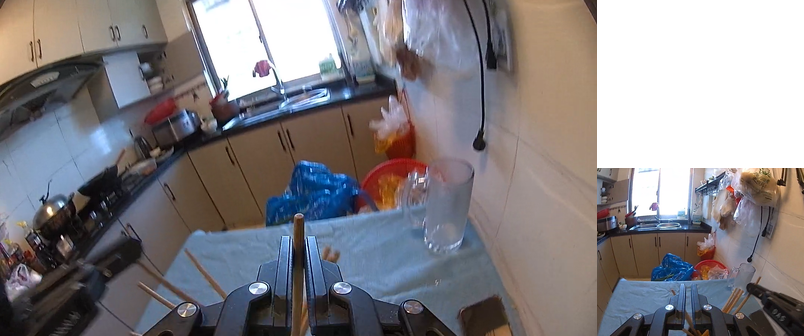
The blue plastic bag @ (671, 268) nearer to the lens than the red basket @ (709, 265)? Yep.
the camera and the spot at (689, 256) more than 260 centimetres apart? Nope.
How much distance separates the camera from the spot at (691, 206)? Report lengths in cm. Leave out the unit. 170
